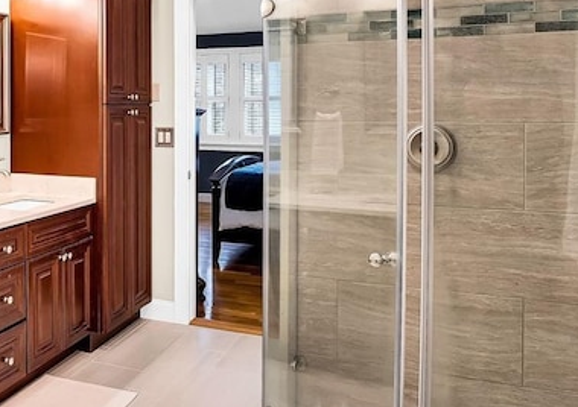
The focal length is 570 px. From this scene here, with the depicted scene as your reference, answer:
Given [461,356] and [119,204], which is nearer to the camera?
[461,356]

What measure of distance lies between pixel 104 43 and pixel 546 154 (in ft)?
7.34

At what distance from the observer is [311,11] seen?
2001mm

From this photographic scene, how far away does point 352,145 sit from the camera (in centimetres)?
191

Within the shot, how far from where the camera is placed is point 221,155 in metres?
7.77

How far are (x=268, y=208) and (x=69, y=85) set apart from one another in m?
1.61

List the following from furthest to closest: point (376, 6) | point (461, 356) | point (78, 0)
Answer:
point (78, 0), point (461, 356), point (376, 6)

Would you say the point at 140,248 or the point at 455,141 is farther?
the point at 140,248

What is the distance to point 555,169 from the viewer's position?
1952mm

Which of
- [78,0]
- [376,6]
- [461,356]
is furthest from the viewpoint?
[78,0]

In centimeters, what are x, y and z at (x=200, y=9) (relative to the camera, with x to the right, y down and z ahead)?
(-105, -229, 651)

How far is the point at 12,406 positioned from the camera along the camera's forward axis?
253cm

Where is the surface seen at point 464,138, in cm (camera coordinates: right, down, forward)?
(59, -22, 200)

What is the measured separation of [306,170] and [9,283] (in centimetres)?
146

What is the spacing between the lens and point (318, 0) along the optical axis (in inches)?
77.7

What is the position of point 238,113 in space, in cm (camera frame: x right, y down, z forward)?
(-70, -124, 766)

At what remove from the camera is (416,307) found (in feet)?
6.49

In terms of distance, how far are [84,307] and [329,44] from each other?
6.65ft

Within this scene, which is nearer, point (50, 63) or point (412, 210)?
point (412, 210)

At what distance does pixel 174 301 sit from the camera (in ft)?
11.9

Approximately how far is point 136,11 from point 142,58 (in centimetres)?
29

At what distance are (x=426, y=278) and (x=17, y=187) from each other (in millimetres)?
2465

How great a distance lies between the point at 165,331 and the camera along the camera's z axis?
3494 millimetres
